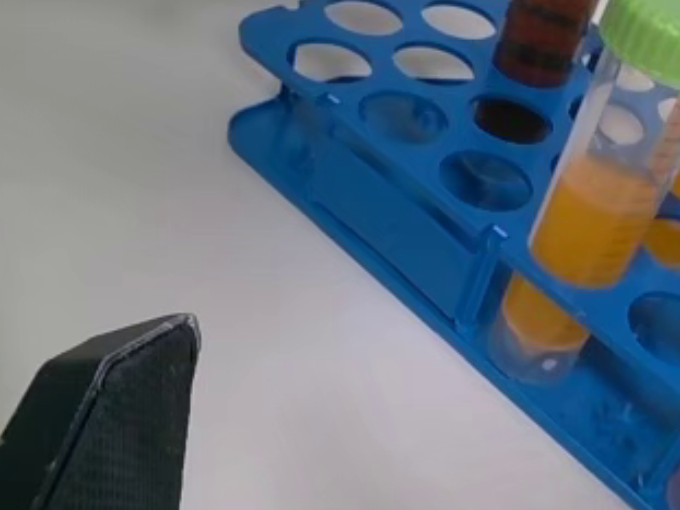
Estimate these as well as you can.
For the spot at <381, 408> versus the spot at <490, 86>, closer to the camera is the spot at <381, 408>.
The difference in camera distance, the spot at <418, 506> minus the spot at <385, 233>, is -5.0 cm.
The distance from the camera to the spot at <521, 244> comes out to 23.3 cm.
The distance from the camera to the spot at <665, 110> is 19.1 cm.
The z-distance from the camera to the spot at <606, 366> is 25.3 cm.
